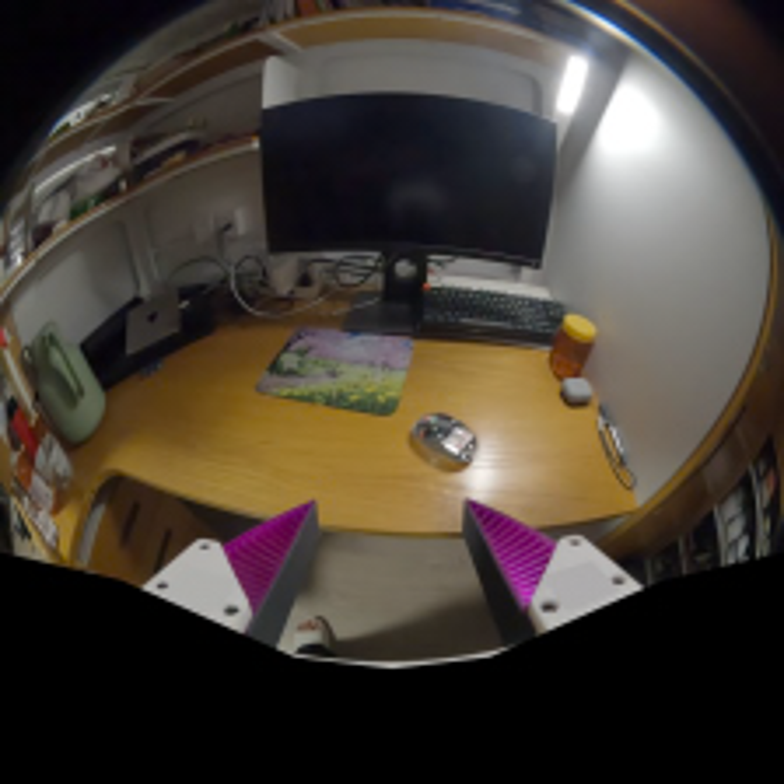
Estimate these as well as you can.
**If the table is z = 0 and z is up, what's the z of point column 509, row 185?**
Its height is 33.9 centimeters.

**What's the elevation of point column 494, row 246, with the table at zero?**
It's 20.9 centimeters up.

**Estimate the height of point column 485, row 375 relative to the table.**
It's 0.0 centimeters up.

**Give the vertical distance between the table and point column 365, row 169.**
Its height is 34.2 centimeters.

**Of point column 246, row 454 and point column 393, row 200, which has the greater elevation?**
Point column 393, row 200 is higher.

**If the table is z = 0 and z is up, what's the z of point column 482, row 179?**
Its height is 34.0 centimeters.

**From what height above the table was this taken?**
It's 37.5 centimeters up.

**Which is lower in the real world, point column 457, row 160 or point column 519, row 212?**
Point column 519, row 212 is lower.

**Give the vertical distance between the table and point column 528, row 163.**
Its height is 39.3 centimeters.

